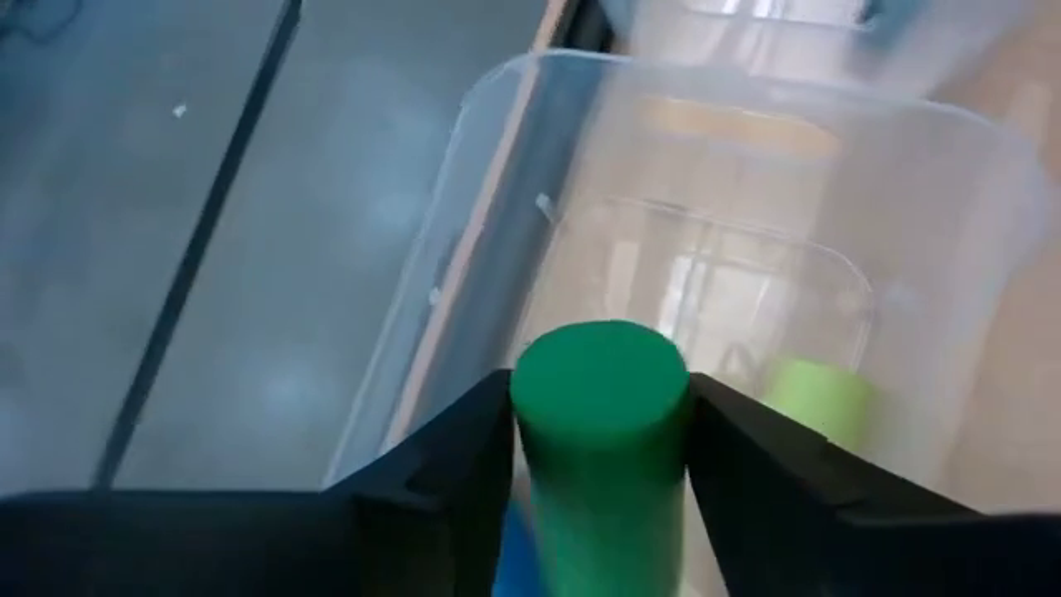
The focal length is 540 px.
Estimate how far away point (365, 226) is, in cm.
134.4
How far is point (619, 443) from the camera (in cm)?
8.3
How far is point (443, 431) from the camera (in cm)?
7.7
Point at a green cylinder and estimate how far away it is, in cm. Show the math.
Pixel: (602, 403)
Endpoints: (528, 458), (682, 458)
Apparent span = 682 - 528 = 154 px
True span ≈ 2.6 cm
Distance from the camera = focal length × true span / apparent span = 540 × 2.6 / 154 = 9.1 cm
